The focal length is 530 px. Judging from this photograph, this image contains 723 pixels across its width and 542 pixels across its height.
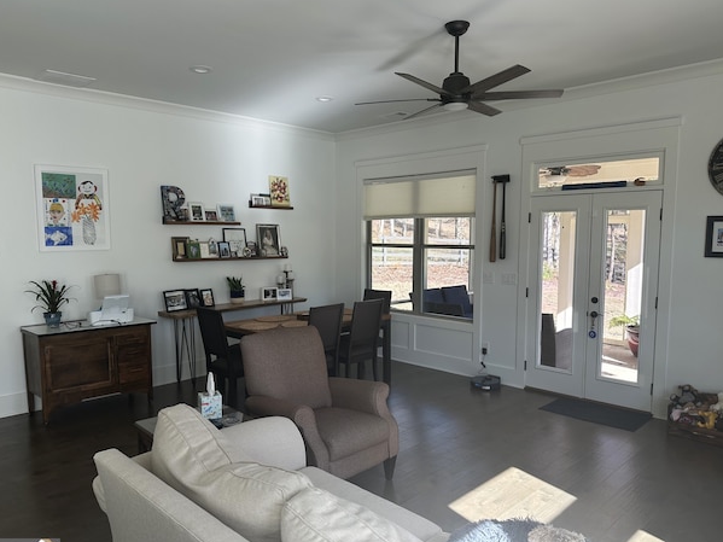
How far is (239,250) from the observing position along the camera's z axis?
20.2 ft

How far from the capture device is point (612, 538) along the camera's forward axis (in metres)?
2.75

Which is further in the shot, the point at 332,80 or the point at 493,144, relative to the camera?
the point at 493,144

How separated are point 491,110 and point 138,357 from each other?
3.65 m

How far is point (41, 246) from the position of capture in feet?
15.6

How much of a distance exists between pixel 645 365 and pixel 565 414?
0.82 m

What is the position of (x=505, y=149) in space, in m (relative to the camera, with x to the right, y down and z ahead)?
(1.47, -1.25, 5.49)

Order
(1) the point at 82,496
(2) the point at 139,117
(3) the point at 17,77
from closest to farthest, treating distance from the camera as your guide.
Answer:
(1) the point at 82,496, (3) the point at 17,77, (2) the point at 139,117

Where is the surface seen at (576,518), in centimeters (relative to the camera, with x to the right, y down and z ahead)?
(119, 137, 294)

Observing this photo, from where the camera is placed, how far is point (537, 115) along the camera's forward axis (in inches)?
206

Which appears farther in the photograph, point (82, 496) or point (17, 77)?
point (17, 77)

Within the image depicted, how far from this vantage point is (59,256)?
4875mm

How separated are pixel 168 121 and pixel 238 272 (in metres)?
1.80

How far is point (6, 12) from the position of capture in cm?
324

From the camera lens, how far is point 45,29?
11.5 ft

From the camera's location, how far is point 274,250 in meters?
6.50

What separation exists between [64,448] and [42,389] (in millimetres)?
666

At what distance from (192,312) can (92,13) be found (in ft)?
9.72

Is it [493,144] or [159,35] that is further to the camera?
[493,144]

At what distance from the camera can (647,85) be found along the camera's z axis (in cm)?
454

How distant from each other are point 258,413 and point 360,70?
9.25 ft

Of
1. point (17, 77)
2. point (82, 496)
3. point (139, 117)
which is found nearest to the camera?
point (82, 496)

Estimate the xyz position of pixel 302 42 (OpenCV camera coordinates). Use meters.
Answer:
(-0.42, -1.60, 3.77)
